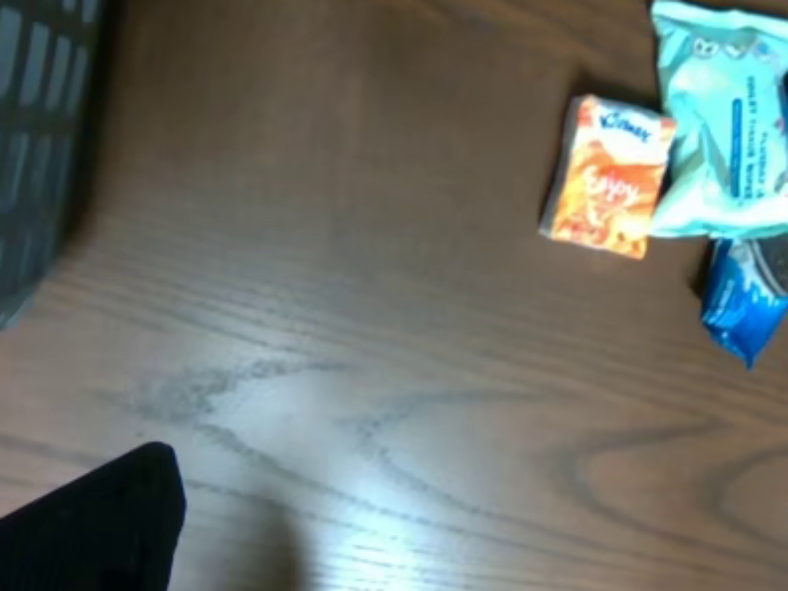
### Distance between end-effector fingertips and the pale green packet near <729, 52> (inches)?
11.2 inches.

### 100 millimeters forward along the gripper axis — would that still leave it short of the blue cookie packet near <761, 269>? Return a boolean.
True

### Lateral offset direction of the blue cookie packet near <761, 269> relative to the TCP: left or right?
Right.

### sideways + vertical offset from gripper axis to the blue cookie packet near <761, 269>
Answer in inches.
5.7 inches to the right / 3.3 inches down.

